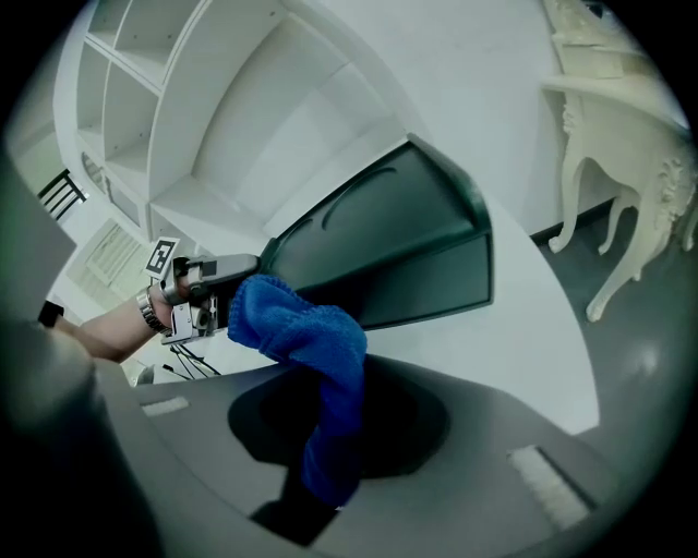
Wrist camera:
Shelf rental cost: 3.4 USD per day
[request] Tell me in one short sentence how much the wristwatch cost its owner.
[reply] I can't tell from the photo what the watch cost.
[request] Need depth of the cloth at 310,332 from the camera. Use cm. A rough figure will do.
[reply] About 8 cm from the camera.
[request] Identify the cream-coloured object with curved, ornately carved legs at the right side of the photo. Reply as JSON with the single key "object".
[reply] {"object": "table"}
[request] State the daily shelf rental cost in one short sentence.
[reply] The shelf rental costs 3.4 USD per day.
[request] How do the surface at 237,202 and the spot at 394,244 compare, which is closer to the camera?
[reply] That would be the spot at 394,244.
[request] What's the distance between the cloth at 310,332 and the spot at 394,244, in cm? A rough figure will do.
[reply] Somewhere around 6 cm.
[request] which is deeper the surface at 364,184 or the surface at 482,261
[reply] I'd go with the surface at 364,184.
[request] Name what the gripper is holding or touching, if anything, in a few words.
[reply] A blue cloth
